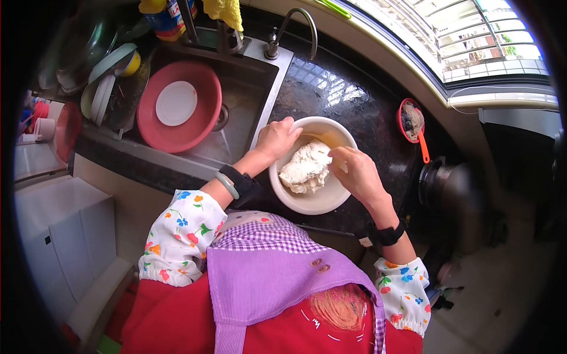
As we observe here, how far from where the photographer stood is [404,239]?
0.272 metres

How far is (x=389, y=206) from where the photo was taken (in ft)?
0.928

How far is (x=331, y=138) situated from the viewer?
1.535 feet

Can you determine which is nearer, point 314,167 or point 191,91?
point 314,167

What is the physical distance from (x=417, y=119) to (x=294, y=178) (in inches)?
19.66

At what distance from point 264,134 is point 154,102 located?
1.707ft

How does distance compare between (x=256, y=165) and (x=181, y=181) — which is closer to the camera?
(x=256, y=165)

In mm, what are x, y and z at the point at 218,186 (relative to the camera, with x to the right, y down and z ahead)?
(-126, 18, 297)

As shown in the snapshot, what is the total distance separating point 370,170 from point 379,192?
1.58 inches

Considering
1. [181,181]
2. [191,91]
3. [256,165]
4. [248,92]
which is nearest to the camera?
[256,165]

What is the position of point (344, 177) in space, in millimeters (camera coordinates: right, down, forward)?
(98, 3, 327)

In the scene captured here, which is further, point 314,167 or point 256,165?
point 314,167

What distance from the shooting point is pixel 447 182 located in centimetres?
52.8

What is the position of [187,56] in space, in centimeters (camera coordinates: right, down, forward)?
(-32.5, -37.8, 40.5)

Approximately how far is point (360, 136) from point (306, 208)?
12.31 inches

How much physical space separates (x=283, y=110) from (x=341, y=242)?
0.467m

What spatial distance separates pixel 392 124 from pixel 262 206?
54.9 centimetres

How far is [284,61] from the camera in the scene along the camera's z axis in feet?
1.498

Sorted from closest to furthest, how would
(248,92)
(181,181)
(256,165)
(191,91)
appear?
(256,165), (181,181), (191,91), (248,92)

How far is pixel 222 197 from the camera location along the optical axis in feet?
0.968

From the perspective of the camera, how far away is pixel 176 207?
237 mm

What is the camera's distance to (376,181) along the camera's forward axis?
0.952 ft

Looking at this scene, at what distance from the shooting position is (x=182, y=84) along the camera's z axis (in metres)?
0.522
